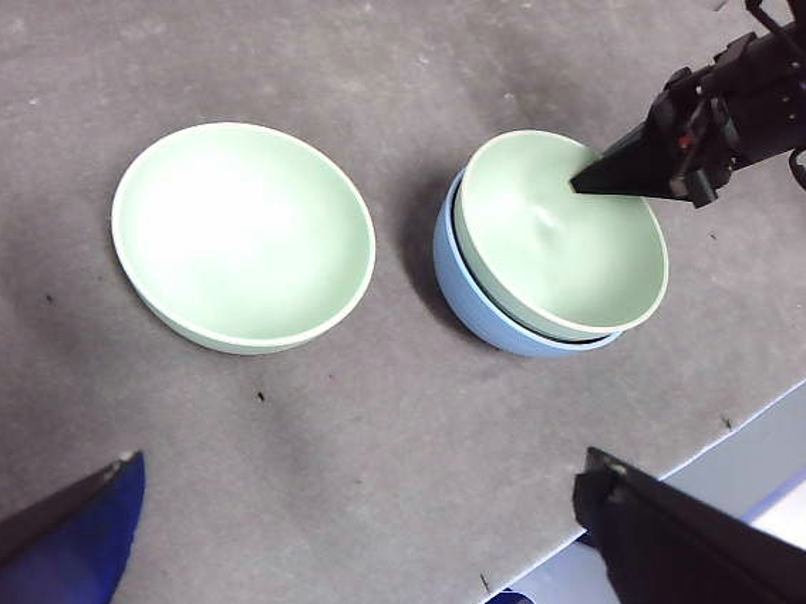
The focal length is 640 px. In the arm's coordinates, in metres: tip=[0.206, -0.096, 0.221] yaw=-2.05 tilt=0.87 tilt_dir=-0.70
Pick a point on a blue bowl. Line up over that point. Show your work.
Blue bowl: at (481, 299)
Spot straight below the gripper: (258, 595)
Error right in the image ≈ 0.108 m
Error up in the image ≈ 0.153 m
Image right, in the arm's axes = (cos(yaw), sin(yaw)) = (cos(-2.05), sin(-2.05)) = (-0.461, -0.887)
Image up, in the arm's axes = (-sin(yaw), cos(yaw)) = (0.887, -0.461)
Move = error right · image right + error up · image up = 0.108 · (-0.461, -0.887) + 0.153 · (0.887, -0.461) = (0.086, -0.166) m
New position = tip + move = (0.206, -0.096) + (0.086, -0.166) = (0.292, -0.262) m
Length of the move = √(0.086² + (-0.166)²) = 0.187 m
Already lined up (within 0.02 m)? 0.187 ≥ 0.02, so no
